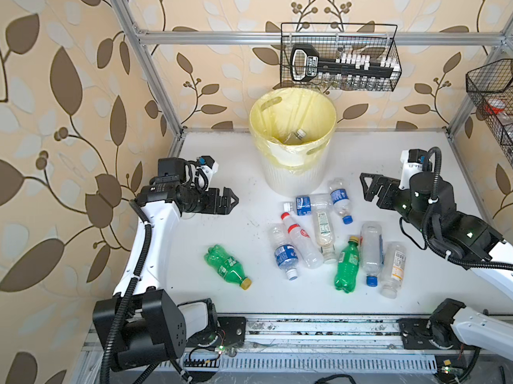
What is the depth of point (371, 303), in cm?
80.4
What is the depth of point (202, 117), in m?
1.210
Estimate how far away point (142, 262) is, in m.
0.438
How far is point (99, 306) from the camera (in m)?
0.395
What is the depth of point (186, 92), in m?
1.117
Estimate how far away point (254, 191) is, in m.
1.060
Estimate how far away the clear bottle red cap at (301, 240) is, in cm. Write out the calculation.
Real span ≈ 20.7 cm
Opposite edges: (286, 212), (316, 269)
Span in the image = √((316 - 286)² + (269 - 212)²) = 64 px
Focal length ≈ 290 px
Depth = focal length × real span / span in the image = 290 × 20.7 / 64 = 93.8 cm
